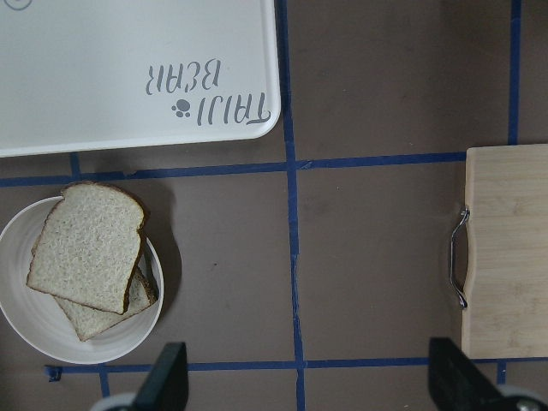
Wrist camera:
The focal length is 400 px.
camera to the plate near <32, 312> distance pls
The plate near <32, 312> sits about 47.4 centimeters away.

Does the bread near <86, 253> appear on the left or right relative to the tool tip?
Hmm, left.

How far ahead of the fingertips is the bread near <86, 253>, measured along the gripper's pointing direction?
About 26.1 centimeters.

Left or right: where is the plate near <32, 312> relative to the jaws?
I'm going with left.

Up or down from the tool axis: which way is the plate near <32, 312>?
You'd move down.

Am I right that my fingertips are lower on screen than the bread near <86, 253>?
Yes.

